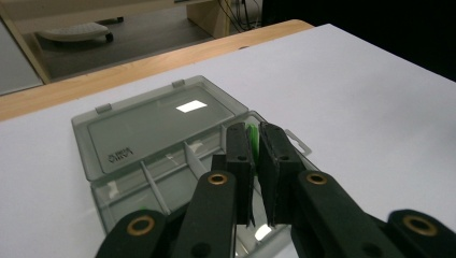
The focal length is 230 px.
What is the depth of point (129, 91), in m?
0.370
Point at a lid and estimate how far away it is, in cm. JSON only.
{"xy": [131, 127], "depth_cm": 31.1}
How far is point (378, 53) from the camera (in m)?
0.508
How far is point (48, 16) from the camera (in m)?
1.080
